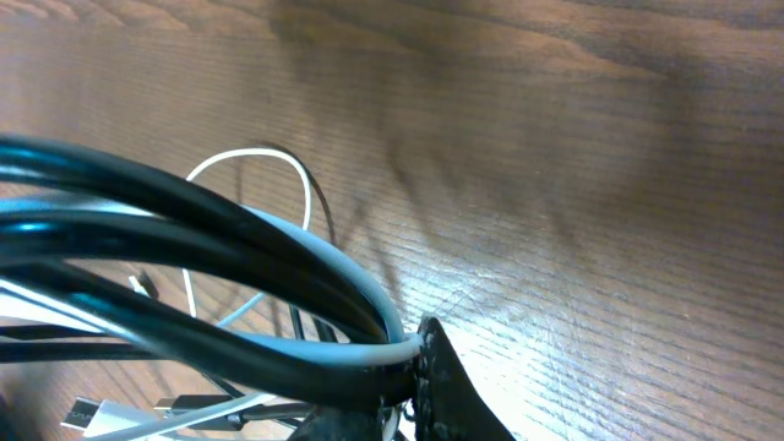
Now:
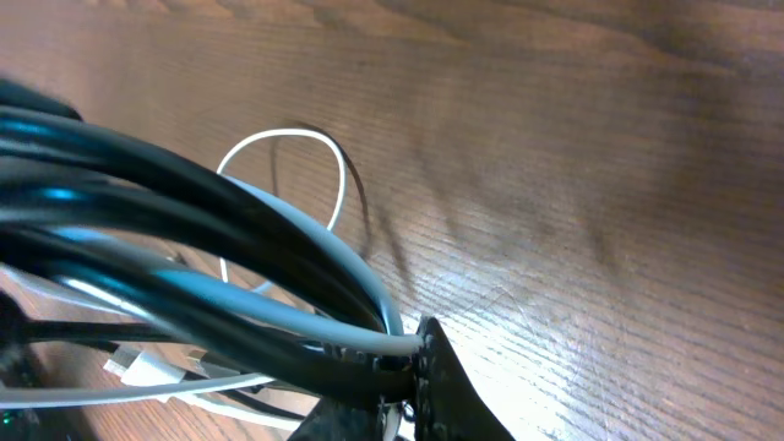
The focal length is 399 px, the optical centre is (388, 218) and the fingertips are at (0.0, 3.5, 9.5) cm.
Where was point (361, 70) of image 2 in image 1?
[318, 81]
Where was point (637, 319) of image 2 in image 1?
[589, 314]
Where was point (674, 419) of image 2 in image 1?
[626, 408]
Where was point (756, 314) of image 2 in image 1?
[694, 303]
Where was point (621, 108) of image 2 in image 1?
[567, 112]
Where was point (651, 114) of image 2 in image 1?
[594, 117]
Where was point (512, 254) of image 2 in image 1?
[470, 257]
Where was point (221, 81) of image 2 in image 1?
[179, 95]
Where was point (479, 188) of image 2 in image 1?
[437, 193]
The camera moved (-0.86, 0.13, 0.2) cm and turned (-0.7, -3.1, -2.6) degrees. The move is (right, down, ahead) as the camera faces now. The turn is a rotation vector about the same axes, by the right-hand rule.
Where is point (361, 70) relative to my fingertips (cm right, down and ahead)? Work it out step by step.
Same point in image 1: (318, 81)
Lens distortion: small
Without the rotation = (318, 81) rotated by (0.7, 3.1, 2.6) degrees = (346, 74)
Disparity in x = 346 - 361 = -15 px
Pixels from centre = 346 - 388 = -42 px
Depth = (focal length * move right - pixels from centre * move ahead) / disparity = (399 * (-0.86) - (-42) * 0.2) / (-15) = (-343.14 - (-8.4)) / (-15) = -334.74 / (-15) = 22.3 cm
Right of the camera = (x - centre x) * depth / focal length = (361 - 388) * 22.3 / 399 = -1.5 cm
Down from the camera = (y - centre y) * depth / focal length = (70 - 218) * 22.3 / 399 = -8.3 cm
From the fingertips = (right, down, depth) - fingertips = (-1.5, -8.3, 22.3) - (0.0, 3.5, 9.5) = (-1.5, -11.8, 12.8) cm
Between the fingers? no
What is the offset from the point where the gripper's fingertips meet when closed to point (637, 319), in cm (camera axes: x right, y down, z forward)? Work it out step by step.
Same point in image 1: (589, 314)
Lens distortion: small
Without the rotation = (589, 314) rotated by (0.7, 3.1, 2.6) degrees = (612, 321)
Disparity in x = 612 - 637 = -25 px
Pixels from centre = 612 - 388 = 224 px
Depth = (focal length * move right - pixels from centre * move ahead) / disparity = (399 * (-0.86) - 224 * 0.2) / (-25) = (-343.14 - 44.8) / (-25) = -387.94 / (-25) = 15.5 cm
Right of the camera = (x - centre x) * depth / focal length = (637 - 388) * 15.5 / 399 = 9.7 cm
Down from the camera = (y - centre y) * depth / focal length = (319 - 218) * 15.5 / 399 = 3.9 cm
From the fingertips = (right, down, depth) - fingertips = (9.7, 3.9, 15.5) - (0.0, 3.5, 9.5) = (9.7, 0.4, 6.0) cm
Between the fingers? no
